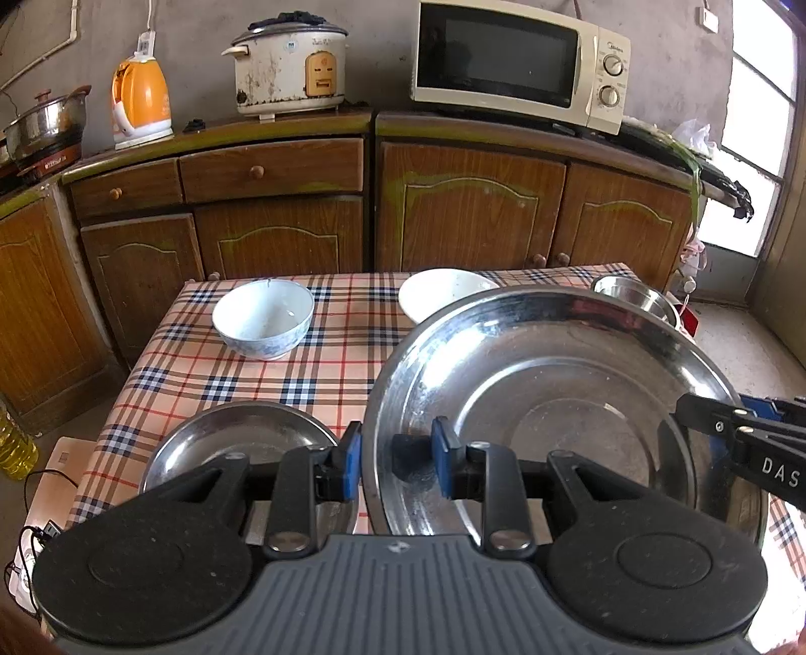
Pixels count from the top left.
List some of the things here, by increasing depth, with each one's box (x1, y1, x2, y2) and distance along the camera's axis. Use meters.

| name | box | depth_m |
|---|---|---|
| shallow metal bowl | [362, 286, 766, 540] | 0.200 |
| shallow metal bowl | [139, 401, 358, 545] | 0.372 |
| white bowl | [212, 279, 314, 360] | 0.495 |
| white bowl | [398, 269, 498, 324] | 0.540 |
| white microwave oven | [411, 0, 630, 134] | 0.571 |
| small metal bowl | [591, 275, 682, 331] | 0.582 |
| orange electric kettle | [112, 54, 172, 150] | 0.607 |
| white rice cooker | [222, 12, 348, 120] | 0.621 |
| wooden cabinet | [71, 158, 182, 223] | 0.621 |
| wooden cabinet | [180, 138, 364, 203] | 0.632 |
| wooden cabinet | [375, 143, 565, 271] | 0.711 |
| wooden cabinet | [550, 164, 691, 289] | 0.712 |
| wooden cabinet | [194, 196, 363, 279] | 0.743 |
| wooden cabinet | [81, 214, 204, 365] | 0.747 |

